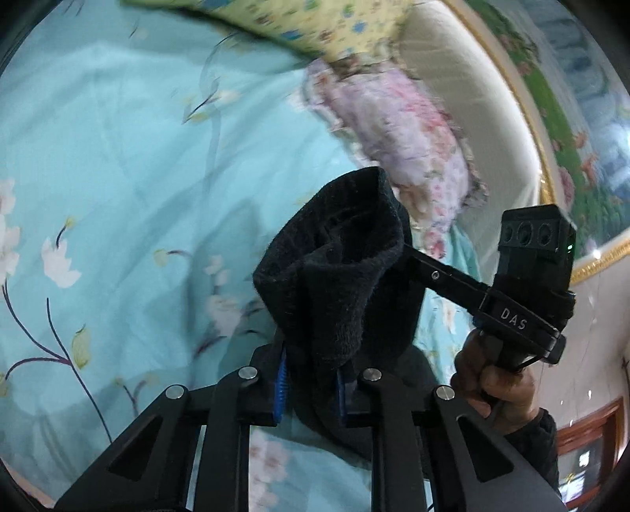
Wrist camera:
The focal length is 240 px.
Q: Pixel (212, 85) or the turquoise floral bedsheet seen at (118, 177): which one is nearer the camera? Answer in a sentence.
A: Comparing how far pixel (212, 85) and the turquoise floral bedsheet seen at (118, 177) are from the camera, the nearer is the turquoise floral bedsheet seen at (118, 177).
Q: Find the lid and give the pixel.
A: I don't see the lid anywhere in the frame.
